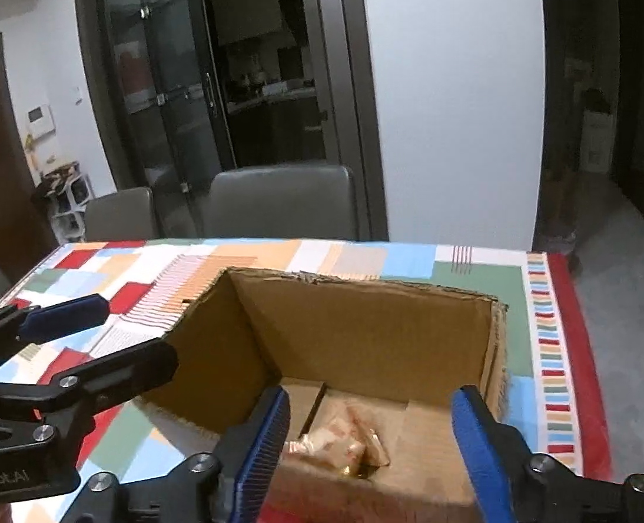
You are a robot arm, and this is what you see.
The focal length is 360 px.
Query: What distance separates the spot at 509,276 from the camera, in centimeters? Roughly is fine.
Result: Approximately 47 cm
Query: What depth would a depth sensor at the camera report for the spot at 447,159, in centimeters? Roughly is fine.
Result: Approximately 123 cm
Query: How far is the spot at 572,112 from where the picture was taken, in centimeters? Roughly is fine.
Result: Approximately 252 cm
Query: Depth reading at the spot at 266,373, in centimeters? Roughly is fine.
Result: Approximately 38 cm
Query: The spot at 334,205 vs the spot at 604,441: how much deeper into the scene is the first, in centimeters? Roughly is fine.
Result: Approximately 46 cm
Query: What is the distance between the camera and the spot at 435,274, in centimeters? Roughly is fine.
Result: Approximately 51 cm
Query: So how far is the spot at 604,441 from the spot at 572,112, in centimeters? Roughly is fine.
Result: Approximately 339 cm
